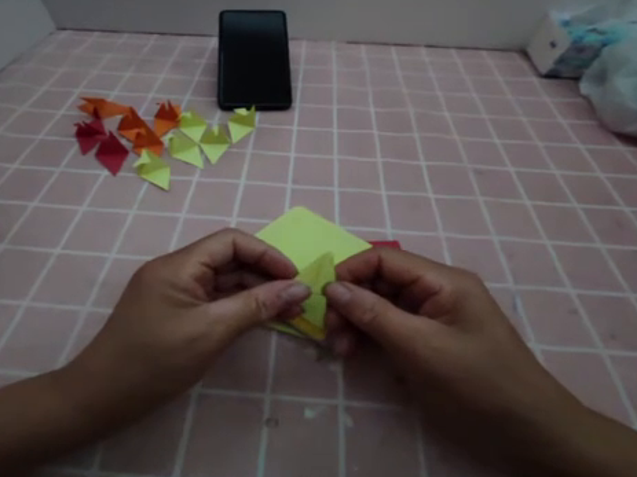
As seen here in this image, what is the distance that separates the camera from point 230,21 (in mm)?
412

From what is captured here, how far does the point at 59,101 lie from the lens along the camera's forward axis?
0.39 m

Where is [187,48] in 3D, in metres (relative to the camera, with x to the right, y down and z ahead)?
(-0.163, -0.313, 0.470)

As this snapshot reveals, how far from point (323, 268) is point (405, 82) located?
0.36m

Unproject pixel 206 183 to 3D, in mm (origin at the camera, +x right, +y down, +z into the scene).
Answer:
(-95, -61, 351)

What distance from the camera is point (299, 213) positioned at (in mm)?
335

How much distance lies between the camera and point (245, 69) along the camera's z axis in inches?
15.90

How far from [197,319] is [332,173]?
218 mm

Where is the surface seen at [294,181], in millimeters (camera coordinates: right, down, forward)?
(-20, -64, 364)

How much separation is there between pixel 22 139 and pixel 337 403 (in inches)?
14.76

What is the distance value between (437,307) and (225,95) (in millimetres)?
327

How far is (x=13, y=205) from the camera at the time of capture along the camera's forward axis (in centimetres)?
31.7

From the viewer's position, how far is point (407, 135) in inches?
16.26

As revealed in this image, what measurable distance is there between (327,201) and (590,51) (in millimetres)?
385

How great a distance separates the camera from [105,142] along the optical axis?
362mm

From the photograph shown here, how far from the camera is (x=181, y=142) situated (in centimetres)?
37.3

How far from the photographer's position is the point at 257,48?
16.10 inches
